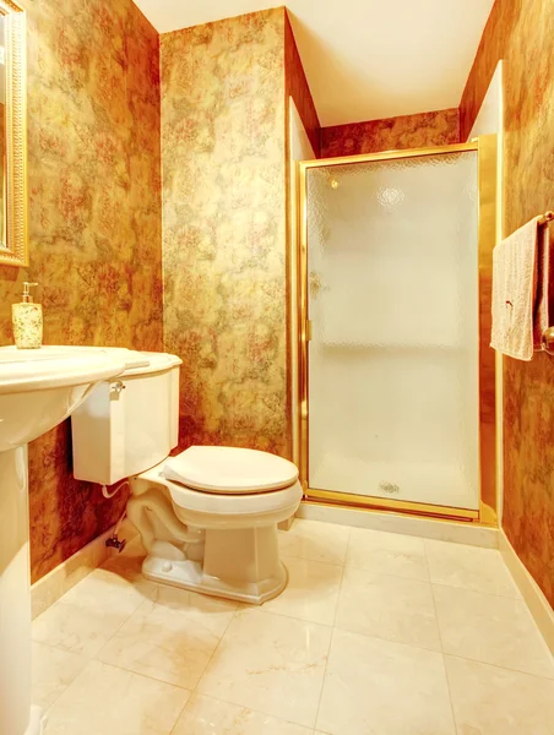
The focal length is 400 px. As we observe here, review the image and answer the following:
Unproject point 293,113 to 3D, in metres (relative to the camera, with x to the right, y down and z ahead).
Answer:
(0.08, -1.21, 1.89)

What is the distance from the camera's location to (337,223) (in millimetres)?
1933

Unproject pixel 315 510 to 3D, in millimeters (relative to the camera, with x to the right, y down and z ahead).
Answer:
(186, 688, 1915)

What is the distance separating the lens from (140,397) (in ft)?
4.41

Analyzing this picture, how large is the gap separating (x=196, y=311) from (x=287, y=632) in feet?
4.39

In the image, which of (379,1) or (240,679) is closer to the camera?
(240,679)

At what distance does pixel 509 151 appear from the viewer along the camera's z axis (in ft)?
5.03

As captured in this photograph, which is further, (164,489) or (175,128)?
(175,128)

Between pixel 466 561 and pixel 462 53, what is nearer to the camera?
pixel 466 561

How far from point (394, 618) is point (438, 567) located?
0.38 metres

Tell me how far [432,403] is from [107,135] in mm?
1777

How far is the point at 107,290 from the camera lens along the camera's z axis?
1.55 m

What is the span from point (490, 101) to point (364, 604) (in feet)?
6.80

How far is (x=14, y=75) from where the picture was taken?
1.15 metres

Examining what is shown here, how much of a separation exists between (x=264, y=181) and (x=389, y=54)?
1025 millimetres

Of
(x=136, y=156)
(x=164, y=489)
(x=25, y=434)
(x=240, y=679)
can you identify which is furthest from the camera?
(x=136, y=156)

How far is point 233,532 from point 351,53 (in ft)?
7.62

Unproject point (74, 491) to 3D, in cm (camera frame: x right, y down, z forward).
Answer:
(-73, 45, 143)

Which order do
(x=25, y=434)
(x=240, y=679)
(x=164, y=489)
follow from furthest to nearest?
(x=164, y=489) > (x=240, y=679) > (x=25, y=434)

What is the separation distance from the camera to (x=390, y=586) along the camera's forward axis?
1431 millimetres

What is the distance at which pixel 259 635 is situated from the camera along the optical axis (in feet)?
3.89

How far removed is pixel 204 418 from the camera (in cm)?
190

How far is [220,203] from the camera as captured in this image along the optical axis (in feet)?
6.04
